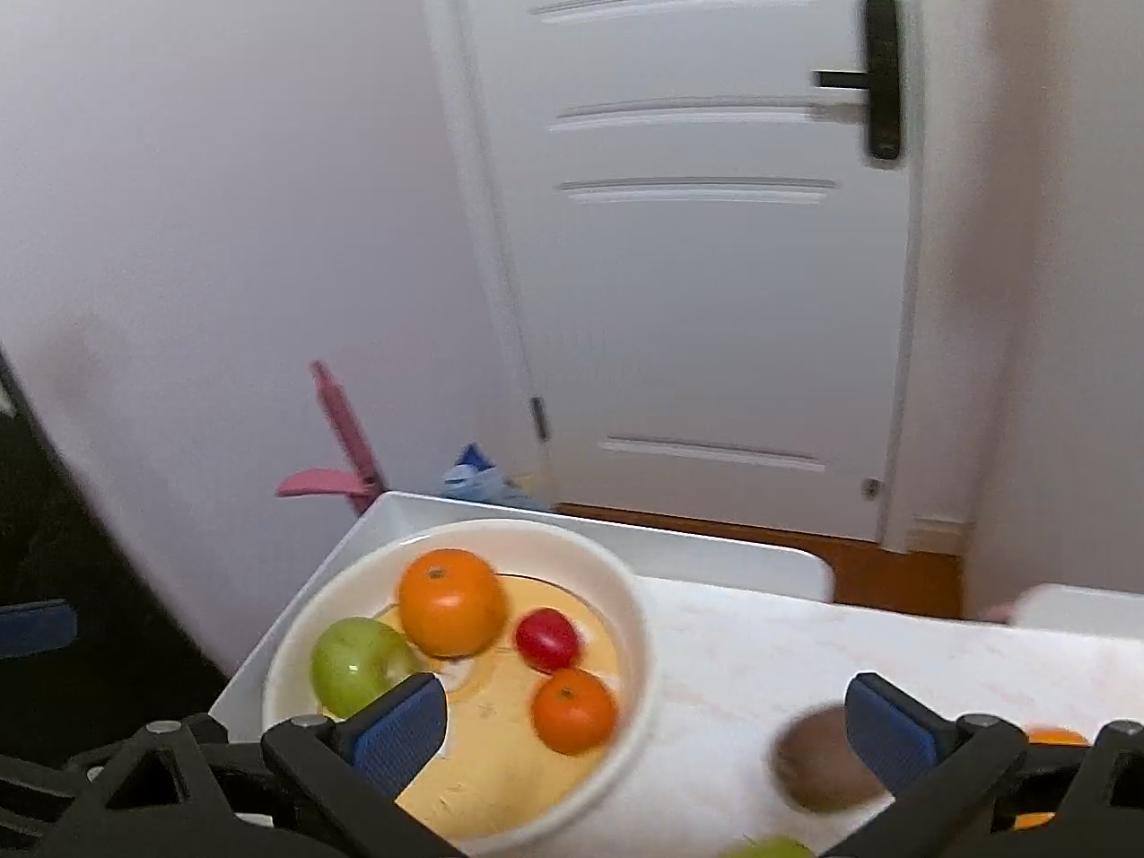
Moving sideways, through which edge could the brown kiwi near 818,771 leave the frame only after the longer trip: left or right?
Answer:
left
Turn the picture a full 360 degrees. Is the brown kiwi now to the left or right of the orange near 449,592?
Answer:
right
